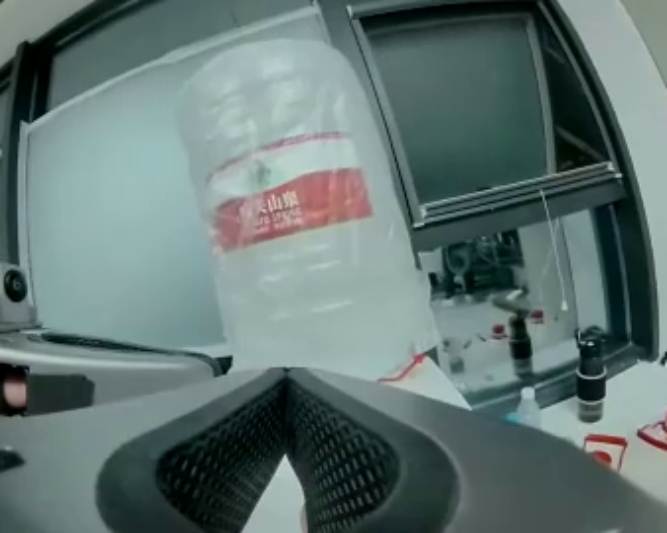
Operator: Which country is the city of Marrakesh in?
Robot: Marrakesh is in Morocco.
Operator: What's the camera's distance to pixel x=332, y=54?
Robot: About 320 millimetres
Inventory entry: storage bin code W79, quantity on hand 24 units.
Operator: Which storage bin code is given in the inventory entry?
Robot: The storage bin code is W79.
Operator: Pixel x=180, y=208 and the bottle seen at x=298, y=228: which of them is farther from the lens?
Robot: Pixel x=180, y=208
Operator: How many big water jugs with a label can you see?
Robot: Just one.
Operator: Is pixel x=58, y=380 in front of pixel x=541, y=235, as seen from the camera?
Robot: Yes
Operator: What is the depth value of pixel x=516, y=131?
Robot: About 1022 millimetres
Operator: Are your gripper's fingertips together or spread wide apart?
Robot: The fingertips are together, meeting at a point.
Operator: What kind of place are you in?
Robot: I'm indoors, next to dark-framed windows with a white surface in front of them.
